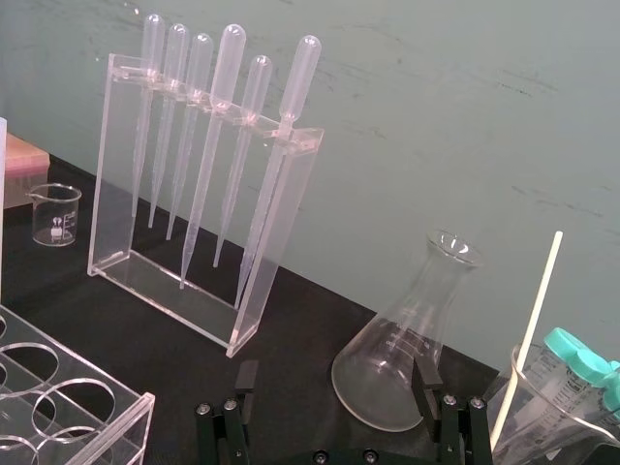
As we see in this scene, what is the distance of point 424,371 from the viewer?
0.538 feet

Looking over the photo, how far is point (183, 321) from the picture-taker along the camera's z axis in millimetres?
322

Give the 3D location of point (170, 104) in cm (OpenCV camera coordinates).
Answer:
(-10.4, -9.8, 27.5)

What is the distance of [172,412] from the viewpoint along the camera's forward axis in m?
0.251

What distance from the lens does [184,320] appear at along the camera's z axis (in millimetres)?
323

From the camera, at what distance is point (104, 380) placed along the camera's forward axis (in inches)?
6.82

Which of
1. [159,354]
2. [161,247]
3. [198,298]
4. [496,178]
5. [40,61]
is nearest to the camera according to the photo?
[159,354]

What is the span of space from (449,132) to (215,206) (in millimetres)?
428

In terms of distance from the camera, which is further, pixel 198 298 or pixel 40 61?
pixel 40 61

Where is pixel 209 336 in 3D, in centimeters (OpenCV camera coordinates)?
(-8.7, 8.2, 31.7)

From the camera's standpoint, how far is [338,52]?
605 millimetres

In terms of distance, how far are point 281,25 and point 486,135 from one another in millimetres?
371

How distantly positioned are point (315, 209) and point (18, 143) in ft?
1.442

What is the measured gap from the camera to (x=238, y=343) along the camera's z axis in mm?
314

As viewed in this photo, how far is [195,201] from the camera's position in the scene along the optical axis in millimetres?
284

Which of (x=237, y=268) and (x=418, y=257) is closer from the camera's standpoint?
(x=237, y=268)

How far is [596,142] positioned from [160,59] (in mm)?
561

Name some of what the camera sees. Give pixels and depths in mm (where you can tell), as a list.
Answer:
- thin pale stick (528,339): 282 mm
- conical flask (412,349)
